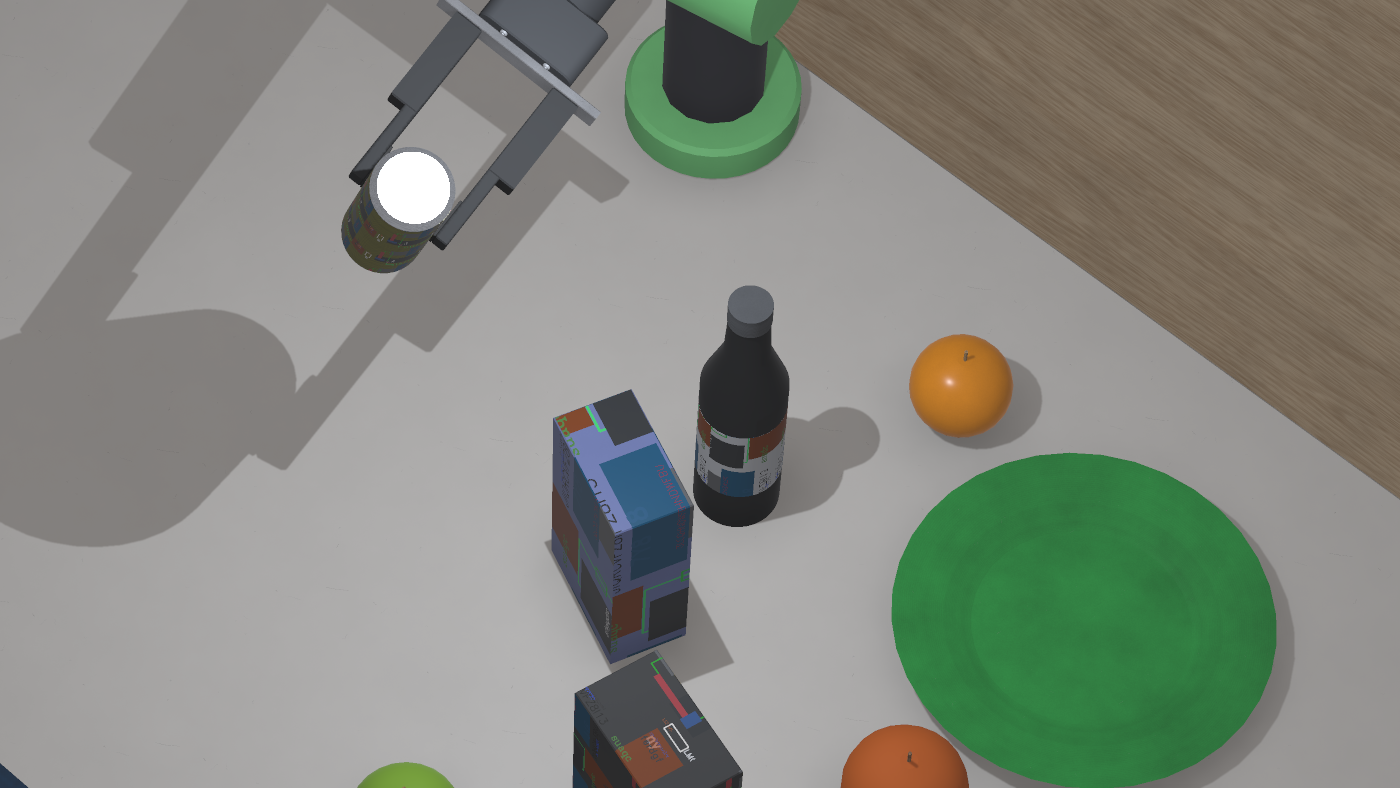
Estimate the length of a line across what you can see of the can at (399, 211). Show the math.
Physical size ≈ 5.1 cm
Edge pixels: (362, 186), (432, 233)
Size in the image = √((432 − 362)² + (233 − 186)²) = 84 px
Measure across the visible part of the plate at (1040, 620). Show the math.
Physical size ≈ 26.0 cm
Edge pixels: (892, 620), (1275, 620)
Size in the image = 1275 − 892 = 383 px
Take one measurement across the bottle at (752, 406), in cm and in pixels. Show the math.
Physical size ≈ 6.0 cm
Edge pixels: (698, 402), (787, 409)
Size in the image = √((787 − 698)² + (409 − 402)²) = 89 px
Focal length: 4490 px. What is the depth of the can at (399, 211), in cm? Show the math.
Distance = focal length × physical size ÷ size in the image = 4490 × 5.1 ÷ 84 = 272.6 cm
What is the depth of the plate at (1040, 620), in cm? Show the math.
Distance = focal length × physical size ÷ size in the image = 4490 × 26.0 ÷ 383 = 304.8 cm
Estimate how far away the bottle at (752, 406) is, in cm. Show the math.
Distance = focal length × physical size ÷ size in the image = 4490 × 6.0 ÷ 89 = 302.7 cm
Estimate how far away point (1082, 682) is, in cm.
303.1
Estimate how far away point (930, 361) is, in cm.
310.0
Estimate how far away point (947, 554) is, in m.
3.072
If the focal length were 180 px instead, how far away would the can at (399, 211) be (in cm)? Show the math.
Distance = focal length × physical size ÷ size in the image = 180 × 5.1 ÷ 84 = 10.9 cm
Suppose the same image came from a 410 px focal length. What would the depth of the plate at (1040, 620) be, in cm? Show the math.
Distance = focal length × physical size ÷ size in the image = 410 × 26.0 ÷ 383 = 27.8 cm
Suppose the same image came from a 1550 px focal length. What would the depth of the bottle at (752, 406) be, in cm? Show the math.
Distance = focal length × physical size ÷ size in the image = 1550 × 6.0 ÷ 89 = 104.5 cm
